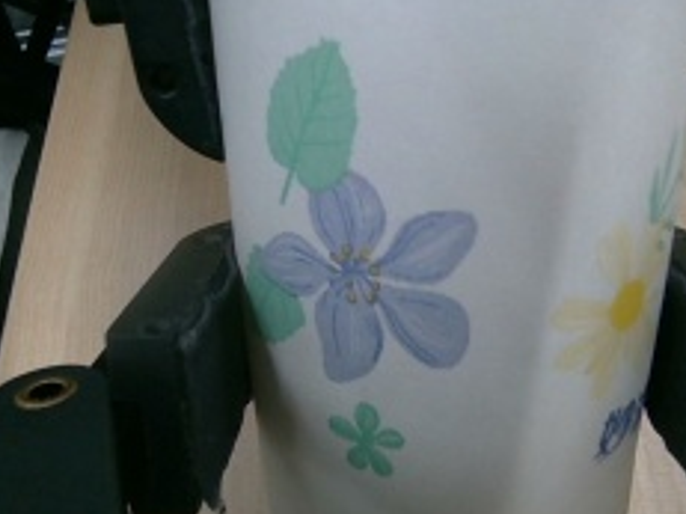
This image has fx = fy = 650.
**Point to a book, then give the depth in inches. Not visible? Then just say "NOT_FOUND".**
NOT_FOUND

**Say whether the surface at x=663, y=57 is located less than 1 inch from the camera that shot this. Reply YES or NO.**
NO

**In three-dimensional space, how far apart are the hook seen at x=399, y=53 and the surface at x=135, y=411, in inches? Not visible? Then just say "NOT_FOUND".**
NOT_FOUND

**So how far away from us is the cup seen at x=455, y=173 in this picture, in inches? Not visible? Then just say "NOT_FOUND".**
2.4

